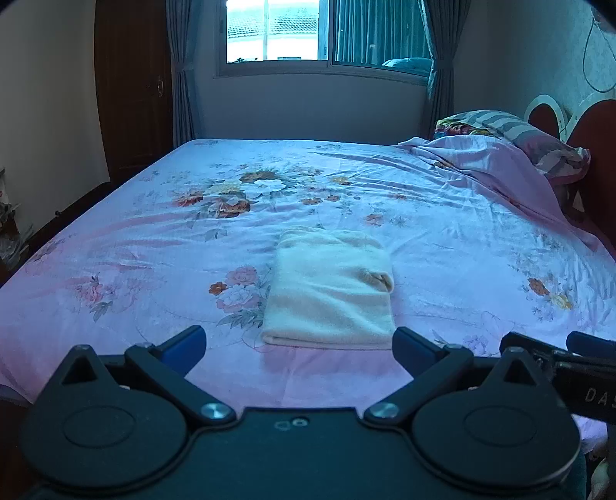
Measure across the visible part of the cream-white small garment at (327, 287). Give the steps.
True span ≈ 18.4 cm
Edge pixels: (270, 283), (391, 293)
Span in the image = √((391 - 270)² + (293 - 283)²) = 121 px
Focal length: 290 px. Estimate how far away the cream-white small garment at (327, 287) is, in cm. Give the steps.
Distance from the camera = focal length · true span / span in the image = 290 · 18.4 / 121 = 44.1 cm
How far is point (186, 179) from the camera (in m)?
0.916
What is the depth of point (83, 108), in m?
1.780
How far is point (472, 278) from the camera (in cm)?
49.8
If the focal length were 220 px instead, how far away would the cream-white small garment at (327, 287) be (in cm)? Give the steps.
Distance from the camera = focal length · true span / span in the image = 220 · 18.4 / 121 = 33.5 cm
